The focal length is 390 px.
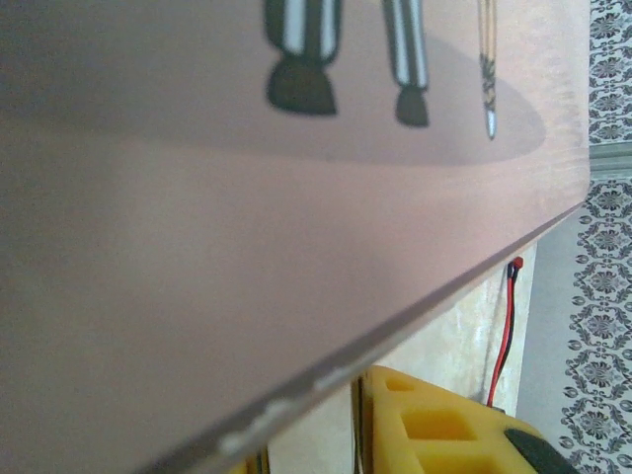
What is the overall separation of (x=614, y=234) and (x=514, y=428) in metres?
0.601

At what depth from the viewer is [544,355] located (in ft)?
1.687

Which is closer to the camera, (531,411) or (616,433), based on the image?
(616,433)

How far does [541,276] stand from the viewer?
21.89 inches

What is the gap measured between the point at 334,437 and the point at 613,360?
1.844ft

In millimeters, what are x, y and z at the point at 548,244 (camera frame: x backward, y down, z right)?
(-569, 6, 353)

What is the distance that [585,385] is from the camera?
478 millimetres

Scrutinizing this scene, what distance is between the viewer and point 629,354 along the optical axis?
1.528 feet

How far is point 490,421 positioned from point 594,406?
0.537 meters

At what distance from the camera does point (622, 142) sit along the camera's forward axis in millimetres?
532

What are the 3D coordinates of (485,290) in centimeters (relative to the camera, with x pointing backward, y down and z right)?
(-33.4, 4.4, 15.2)

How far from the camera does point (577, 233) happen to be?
55.2 cm

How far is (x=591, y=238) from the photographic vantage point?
0.540 m

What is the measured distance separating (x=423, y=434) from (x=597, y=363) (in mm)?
551

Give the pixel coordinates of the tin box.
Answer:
[247, 247]

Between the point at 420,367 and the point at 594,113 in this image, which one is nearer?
the point at 420,367

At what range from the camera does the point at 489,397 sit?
335 millimetres
